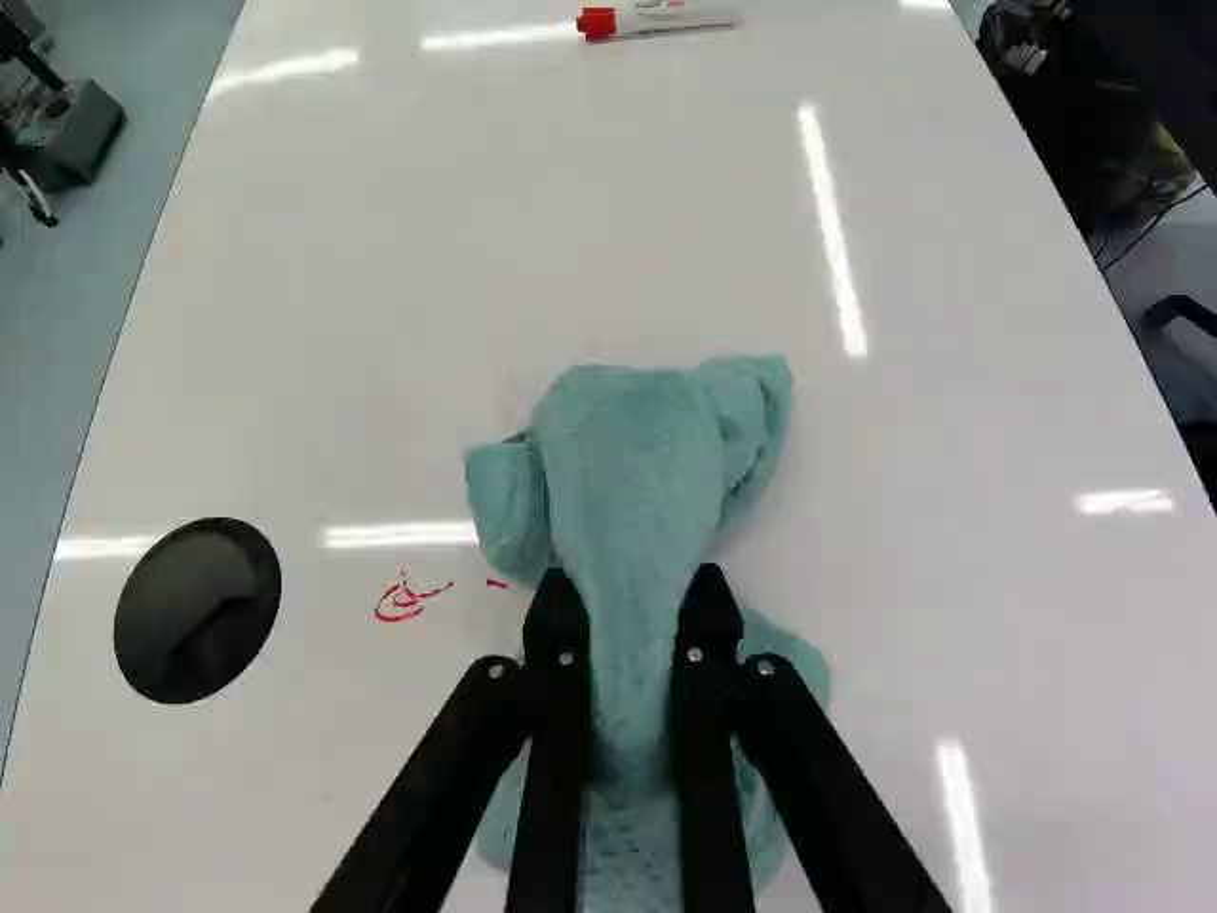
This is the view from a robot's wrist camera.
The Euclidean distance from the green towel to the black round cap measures 24.6 cm.
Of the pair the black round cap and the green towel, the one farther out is the black round cap.
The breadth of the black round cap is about 9.1 cm.
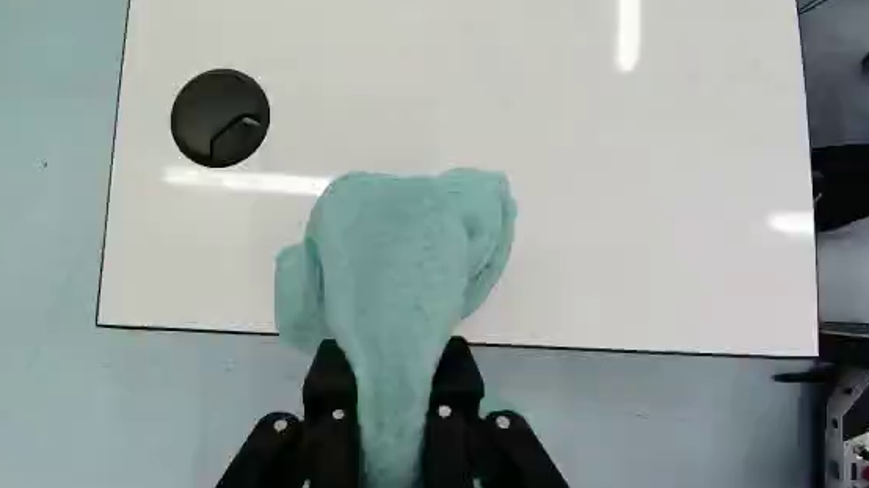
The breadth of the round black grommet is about 9.0 cm.
